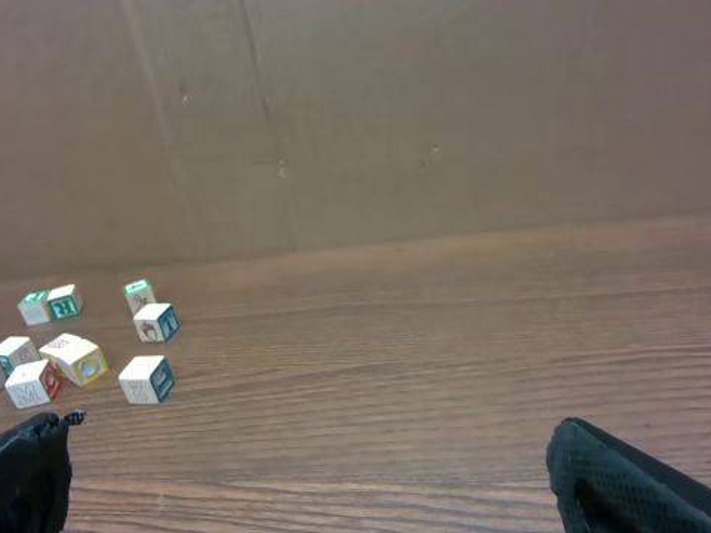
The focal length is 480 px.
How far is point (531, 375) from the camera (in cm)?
36.6
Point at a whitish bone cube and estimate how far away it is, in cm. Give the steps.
Pixel: (154, 319)
Endpoints: (150, 303), (162, 341)
Size in pixels = √((162 − 150)² + (341 − 303)²) = 40 px
Real size ≈ 4.3 cm
Distance = focal length × real size ÷ size in pixels = 480 × 4.3 ÷ 40 = 51.6 cm
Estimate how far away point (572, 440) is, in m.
0.087
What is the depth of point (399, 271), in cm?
55.5
